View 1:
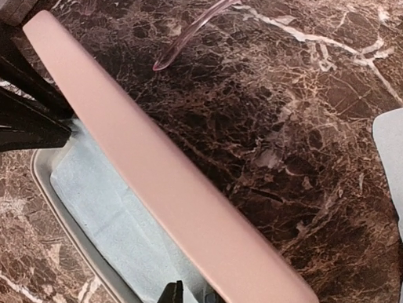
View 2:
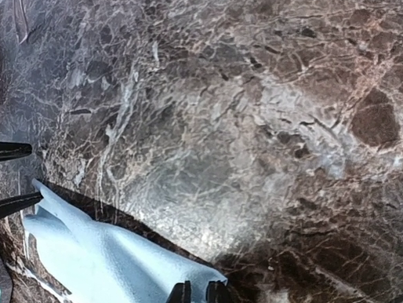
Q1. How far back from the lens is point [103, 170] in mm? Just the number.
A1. 119

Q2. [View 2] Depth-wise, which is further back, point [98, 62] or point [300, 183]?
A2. point [98, 62]

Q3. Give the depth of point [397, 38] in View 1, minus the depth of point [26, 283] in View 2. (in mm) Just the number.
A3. -39

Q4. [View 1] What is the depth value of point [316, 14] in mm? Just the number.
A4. 155

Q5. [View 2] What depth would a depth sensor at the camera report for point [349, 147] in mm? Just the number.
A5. 73

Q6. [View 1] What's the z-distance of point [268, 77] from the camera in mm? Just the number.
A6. 152

